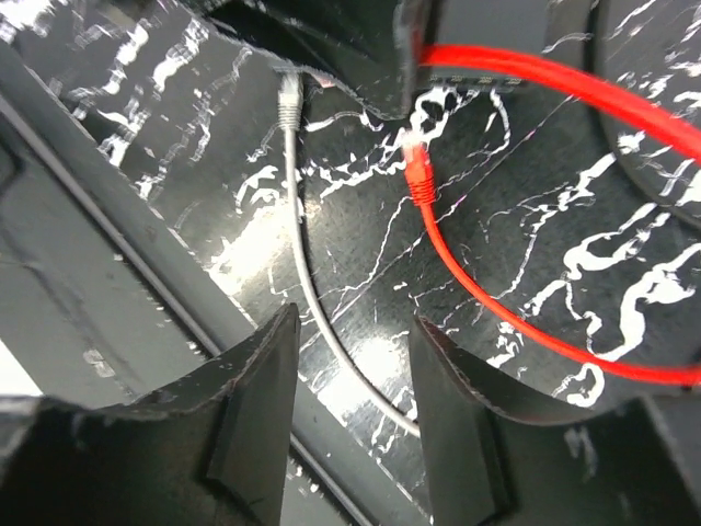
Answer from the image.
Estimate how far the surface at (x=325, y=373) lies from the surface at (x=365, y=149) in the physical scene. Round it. Around 15 cm.
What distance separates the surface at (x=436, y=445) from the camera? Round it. Around 10 cm.
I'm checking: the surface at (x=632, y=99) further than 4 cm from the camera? Yes.
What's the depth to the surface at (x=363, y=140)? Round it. Around 27 cm.
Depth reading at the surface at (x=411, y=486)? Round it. Around 27 cm.
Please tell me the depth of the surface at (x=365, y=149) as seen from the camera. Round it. Around 27 cm.
